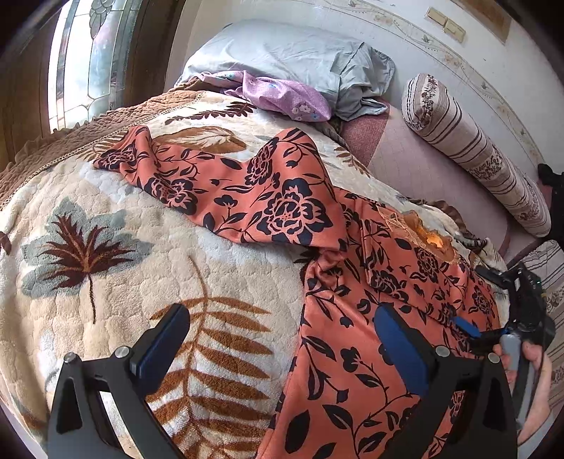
### Measure the surface at column 339, row 351 to the surface at column 368, row 273, straight line.
Roughly 10.1 cm.

### Give the pixel coordinates of the orange garment. Don't guess: give 'NOT_FOUND' if it isn't shown.
column 282, row 201

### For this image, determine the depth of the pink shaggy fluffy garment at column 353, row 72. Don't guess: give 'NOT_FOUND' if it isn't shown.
NOT_FOUND

### The surface at column 219, row 120 or the surface at column 265, row 185, which one's closer?
The surface at column 265, row 185.

### Is there a leaf-patterned fleece blanket in this image? Reply YES or NO.
YES.

